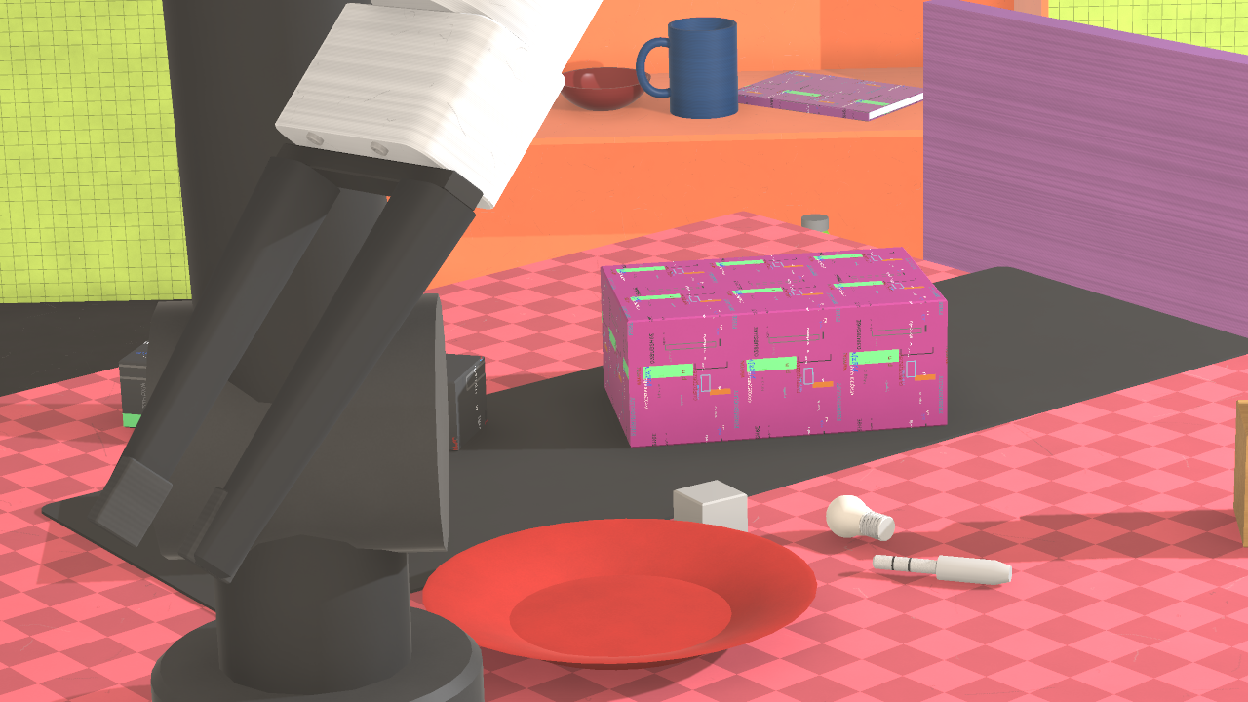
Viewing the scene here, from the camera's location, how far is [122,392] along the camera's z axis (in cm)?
172.2

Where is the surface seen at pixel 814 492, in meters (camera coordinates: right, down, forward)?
(0.091, 0.068, 1.611)

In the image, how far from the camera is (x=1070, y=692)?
1374 millimetres

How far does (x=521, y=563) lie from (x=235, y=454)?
0.263 meters

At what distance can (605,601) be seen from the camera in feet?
4.833

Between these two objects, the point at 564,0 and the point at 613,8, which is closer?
the point at 564,0

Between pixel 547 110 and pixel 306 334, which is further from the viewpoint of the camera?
pixel 306 334

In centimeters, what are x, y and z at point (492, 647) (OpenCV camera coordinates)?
(-5.4, 12.3, 139.1)

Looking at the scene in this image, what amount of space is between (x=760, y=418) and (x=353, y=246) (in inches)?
18.66

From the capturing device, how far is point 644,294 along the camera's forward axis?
5.570 feet

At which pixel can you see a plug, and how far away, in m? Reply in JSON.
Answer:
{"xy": [950, 568], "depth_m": 1.490}

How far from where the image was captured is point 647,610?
4.793 feet

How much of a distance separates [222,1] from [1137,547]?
55.3cm

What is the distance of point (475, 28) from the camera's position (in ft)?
2.860

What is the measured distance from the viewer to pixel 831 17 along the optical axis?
12.370 feet

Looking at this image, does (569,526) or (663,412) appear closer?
(569,526)

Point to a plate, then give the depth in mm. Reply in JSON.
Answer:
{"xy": [621, 592], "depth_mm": 1483}

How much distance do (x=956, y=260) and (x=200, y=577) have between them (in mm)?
825

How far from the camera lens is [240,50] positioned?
3.907ft
